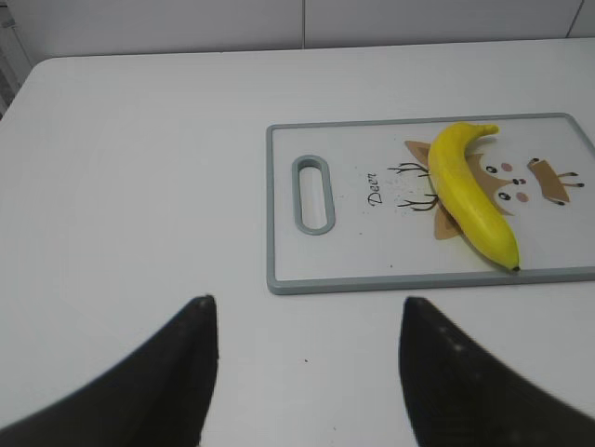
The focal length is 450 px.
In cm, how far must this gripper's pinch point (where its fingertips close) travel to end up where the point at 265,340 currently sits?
26.2

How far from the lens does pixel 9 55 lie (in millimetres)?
664

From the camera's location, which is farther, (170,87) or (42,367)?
(170,87)

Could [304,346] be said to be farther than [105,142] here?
No

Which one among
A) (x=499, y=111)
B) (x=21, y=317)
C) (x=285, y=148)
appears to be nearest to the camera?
(x=21, y=317)

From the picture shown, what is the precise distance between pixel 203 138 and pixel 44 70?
0.282m

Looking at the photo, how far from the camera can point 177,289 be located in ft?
1.319

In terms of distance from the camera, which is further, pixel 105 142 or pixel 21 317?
pixel 105 142

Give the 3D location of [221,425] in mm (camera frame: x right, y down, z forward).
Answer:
(-56, 154, 328)

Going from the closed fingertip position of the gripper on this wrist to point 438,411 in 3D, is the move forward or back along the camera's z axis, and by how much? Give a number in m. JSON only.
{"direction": "back", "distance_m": 0.028}

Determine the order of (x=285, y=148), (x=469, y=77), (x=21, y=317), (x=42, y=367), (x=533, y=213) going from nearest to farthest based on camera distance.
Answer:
(x=42, y=367) → (x=21, y=317) → (x=533, y=213) → (x=285, y=148) → (x=469, y=77)

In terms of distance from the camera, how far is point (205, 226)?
449mm

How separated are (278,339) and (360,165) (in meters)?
0.216

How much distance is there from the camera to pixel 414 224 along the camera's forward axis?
1.449 ft

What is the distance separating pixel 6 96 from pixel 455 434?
30.13 inches

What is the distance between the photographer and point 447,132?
48.6cm

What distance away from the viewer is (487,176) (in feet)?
1.593

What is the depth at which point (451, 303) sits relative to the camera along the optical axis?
39.3 centimetres

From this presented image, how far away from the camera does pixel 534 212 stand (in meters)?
0.453

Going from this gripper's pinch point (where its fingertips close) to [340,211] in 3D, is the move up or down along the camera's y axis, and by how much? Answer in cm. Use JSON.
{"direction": "up", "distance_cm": 2.9}

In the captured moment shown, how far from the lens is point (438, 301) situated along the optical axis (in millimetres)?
394

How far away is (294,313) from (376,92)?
0.337 metres

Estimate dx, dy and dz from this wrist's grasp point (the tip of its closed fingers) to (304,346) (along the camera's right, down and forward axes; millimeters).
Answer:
(1, 78, 246)

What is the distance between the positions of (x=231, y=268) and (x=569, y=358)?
0.936ft

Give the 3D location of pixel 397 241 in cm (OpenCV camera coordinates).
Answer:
(9.1, 3.1, 43.0)

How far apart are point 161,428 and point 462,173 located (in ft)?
1.343

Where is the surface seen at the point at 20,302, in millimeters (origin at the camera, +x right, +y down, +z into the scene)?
(-239, 80, 394)
